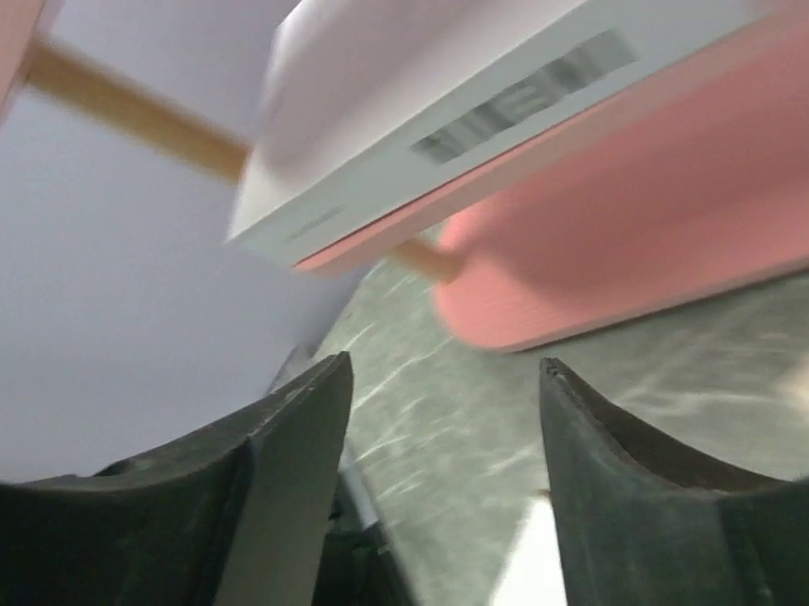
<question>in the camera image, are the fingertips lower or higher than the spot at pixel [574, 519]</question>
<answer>higher</answer>
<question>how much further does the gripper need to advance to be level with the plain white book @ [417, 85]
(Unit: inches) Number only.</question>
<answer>4.8</answer>
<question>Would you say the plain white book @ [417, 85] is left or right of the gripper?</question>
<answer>left</answer>
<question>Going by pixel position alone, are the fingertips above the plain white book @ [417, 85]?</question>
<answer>no</answer>
